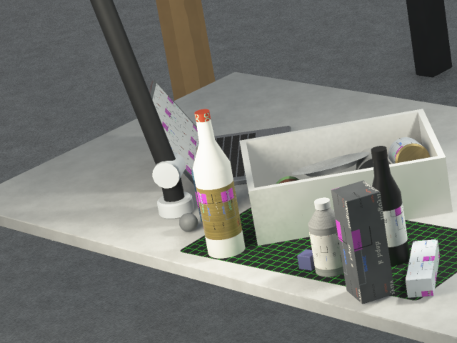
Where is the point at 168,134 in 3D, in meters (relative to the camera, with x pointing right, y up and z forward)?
(-0.134, 0.082, 4.162)

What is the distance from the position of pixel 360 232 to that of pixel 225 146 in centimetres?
95.2

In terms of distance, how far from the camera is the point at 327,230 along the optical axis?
3.55 metres

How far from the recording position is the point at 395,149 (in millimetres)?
3906

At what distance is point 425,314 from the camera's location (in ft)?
11.07

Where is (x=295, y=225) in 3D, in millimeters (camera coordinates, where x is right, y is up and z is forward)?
(136, -109, 3772)

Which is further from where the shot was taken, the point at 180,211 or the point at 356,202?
the point at 180,211

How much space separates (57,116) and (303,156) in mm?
2977

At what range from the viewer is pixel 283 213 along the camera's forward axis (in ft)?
12.34

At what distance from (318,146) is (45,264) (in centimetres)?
179.3

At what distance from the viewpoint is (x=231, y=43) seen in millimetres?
7376

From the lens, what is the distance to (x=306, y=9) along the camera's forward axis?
25.081 ft

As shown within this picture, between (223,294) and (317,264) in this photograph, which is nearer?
(317,264)

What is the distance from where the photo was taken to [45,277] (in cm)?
552.8

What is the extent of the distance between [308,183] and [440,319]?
0.51m

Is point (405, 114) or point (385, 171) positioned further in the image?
point (405, 114)

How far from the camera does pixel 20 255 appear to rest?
18.757ft
